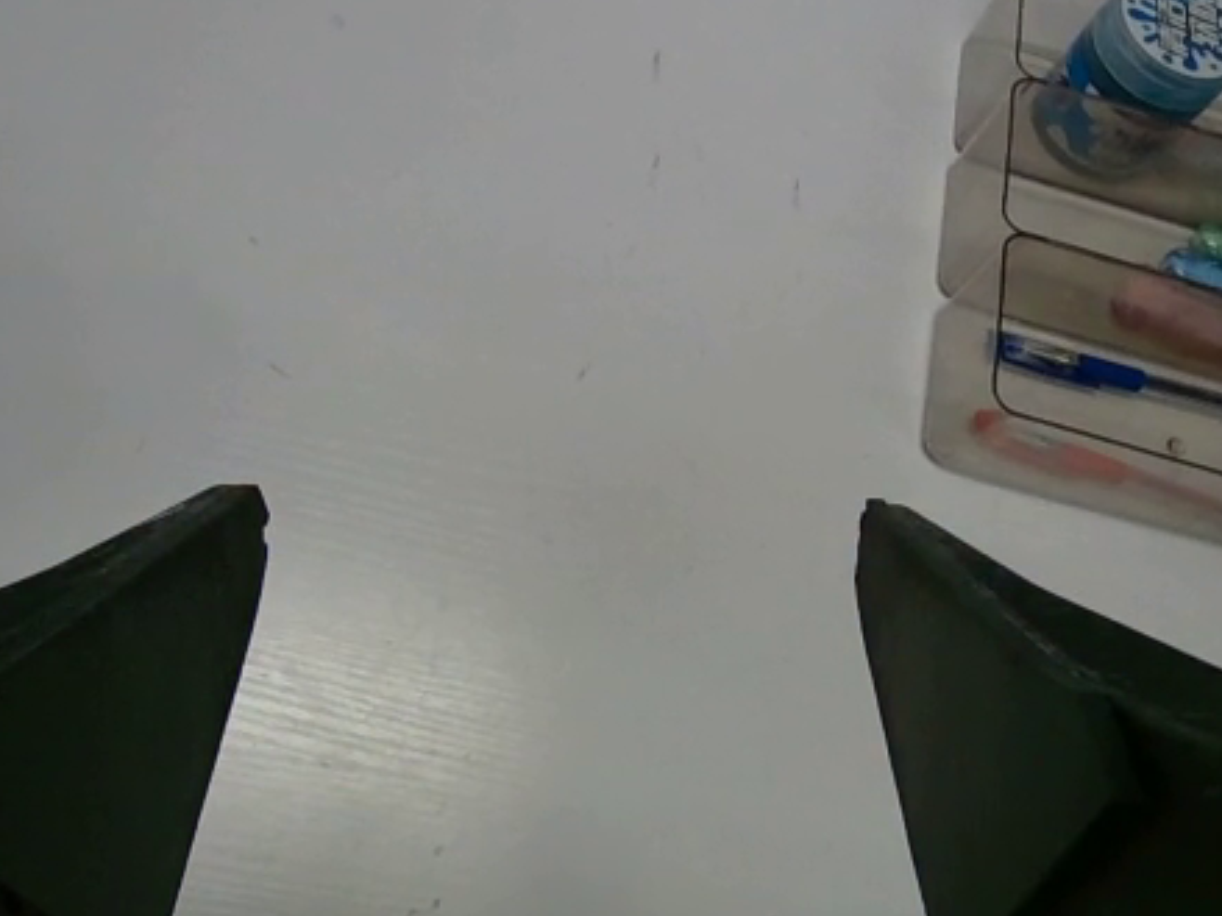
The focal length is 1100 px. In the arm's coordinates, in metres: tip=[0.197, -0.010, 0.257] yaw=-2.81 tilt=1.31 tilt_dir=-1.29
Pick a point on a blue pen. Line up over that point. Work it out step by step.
Blue pen: pixel (1053, 360)
Spot straight below the gripper: (450, 736)
Error right in the image ~ 0.246 m
Error up in the image ~ 0.161 m
Image right, in the arm's axes = (cos(yaw), sin(yaw)) = (cos(-2.81), sin(-2.81)) = (-0.946, -0.326)
Image up, in the arm's axes = (-sin(yaw), cos(yaw)) = (0.326, -0.946)
Move = error right * image right + error up * image up = 0.246 * (-0.946, -0.326) + 0.161 * (0.326, -0.946) = (-0.180, -0.233) m
Target = tip + move = (0.197, -0.010) + (-0.180, -0.233) = (0.017, -0.243) m
Length of the move = sqrt((-0.180)**2 + (-0.233)**2) = 0.294 m
Lined up already (within 0.02 m)? 0.294 >= 0.02, so no
